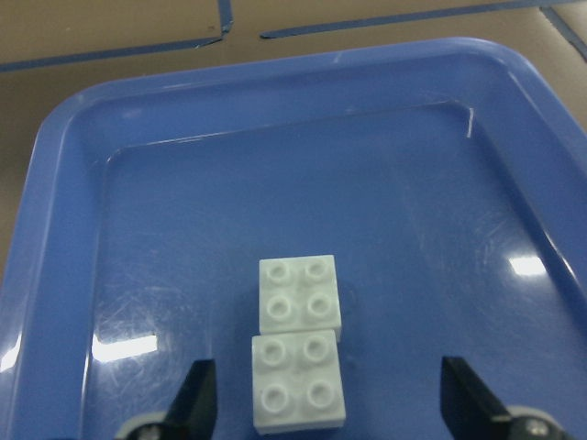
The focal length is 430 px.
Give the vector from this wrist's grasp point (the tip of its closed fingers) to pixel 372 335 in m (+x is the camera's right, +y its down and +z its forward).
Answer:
(0.021, -0.008, 0.023)

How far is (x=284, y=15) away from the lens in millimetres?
329

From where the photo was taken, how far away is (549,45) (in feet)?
0.977

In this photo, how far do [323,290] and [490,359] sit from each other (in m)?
0.075

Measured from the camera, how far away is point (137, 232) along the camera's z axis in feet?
0.712

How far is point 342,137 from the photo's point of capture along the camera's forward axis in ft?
0.821

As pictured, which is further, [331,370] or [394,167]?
[394,167]

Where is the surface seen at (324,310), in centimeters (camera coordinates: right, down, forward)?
(1.1, 3.5, 16.7)

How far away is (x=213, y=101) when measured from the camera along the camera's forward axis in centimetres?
24.1

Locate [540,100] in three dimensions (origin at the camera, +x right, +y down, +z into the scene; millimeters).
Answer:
(126, -62, 219)

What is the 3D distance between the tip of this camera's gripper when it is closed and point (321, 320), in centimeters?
2.0

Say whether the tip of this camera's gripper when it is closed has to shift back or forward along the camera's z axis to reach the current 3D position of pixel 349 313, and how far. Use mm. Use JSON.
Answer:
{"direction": "forward", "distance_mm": 29}

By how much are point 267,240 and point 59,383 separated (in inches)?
4.15

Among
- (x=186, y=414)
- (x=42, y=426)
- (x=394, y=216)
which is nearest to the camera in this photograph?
(x=186, y=414)

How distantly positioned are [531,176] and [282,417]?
17.1cm

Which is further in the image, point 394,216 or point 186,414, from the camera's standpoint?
point 394,216

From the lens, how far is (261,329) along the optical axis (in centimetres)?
16.6

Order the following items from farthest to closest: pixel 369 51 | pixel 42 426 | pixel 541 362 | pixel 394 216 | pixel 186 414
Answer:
pixel 369 51, pixel 394 216, pixel 541 362, pixel 42 426, pixel 186 414

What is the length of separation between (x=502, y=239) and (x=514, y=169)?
0.046 meters

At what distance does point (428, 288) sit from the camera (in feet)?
0.639

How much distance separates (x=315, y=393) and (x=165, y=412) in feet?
0.202

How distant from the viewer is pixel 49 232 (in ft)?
0.604

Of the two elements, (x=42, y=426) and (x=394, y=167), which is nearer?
(x=42, y=426)

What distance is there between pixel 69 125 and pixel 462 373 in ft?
0.700

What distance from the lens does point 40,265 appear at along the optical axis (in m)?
0.174

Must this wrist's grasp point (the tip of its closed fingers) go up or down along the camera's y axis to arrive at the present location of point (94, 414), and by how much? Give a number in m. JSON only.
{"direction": "down", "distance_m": 0.020}

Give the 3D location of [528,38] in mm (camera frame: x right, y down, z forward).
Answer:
(167, -130, 303)
